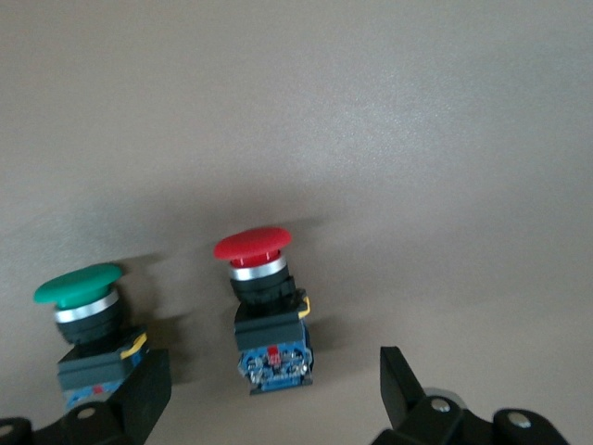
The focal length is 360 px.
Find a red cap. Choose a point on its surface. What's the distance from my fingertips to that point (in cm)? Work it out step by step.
Where the fingertips would meet: pixel (275, 354), depth ~ 16.4 cm
Red cap: pixel (254, 247), depth ~ 17.3 cm
Ahead = object depth - fingertip depth = 17.3 - 16.4 = 0.9 cm
Right of the fingertips ~ -1.1 cm
Down from the fingertips ~ -4.8 cm
Distance = sqrt(ahead**2 + right**2 + down**2) = sqrt(0.9**2 + (-1.1)**2 + (-4.8)**2) = 5.0 cm
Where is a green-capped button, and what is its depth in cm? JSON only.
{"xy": [79, 287], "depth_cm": 17.8}
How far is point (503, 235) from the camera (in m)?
0.20
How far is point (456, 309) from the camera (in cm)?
20.5
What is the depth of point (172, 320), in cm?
20.5
